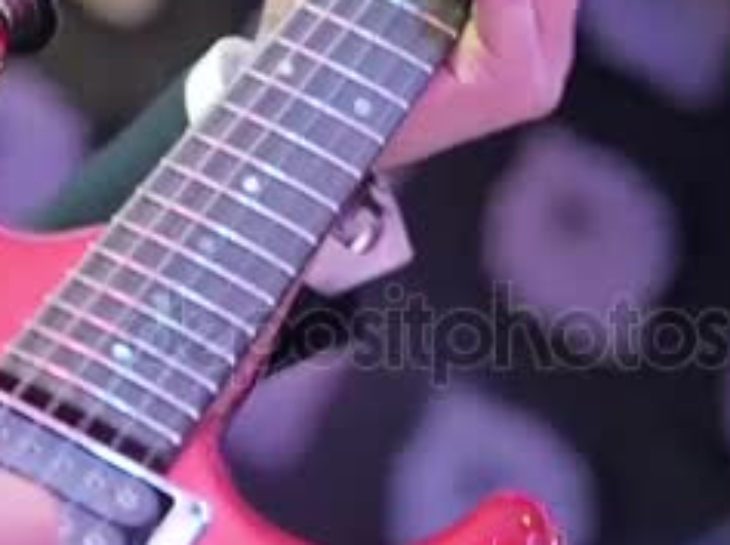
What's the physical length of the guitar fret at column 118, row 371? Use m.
0.054
